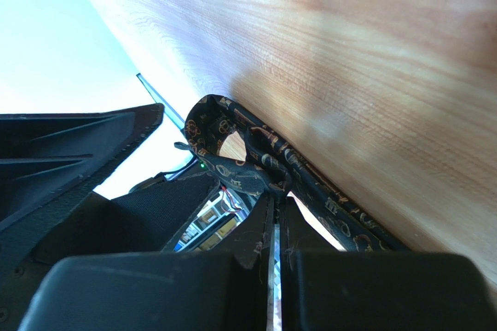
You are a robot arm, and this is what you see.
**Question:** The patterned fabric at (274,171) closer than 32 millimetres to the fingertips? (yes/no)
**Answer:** yes

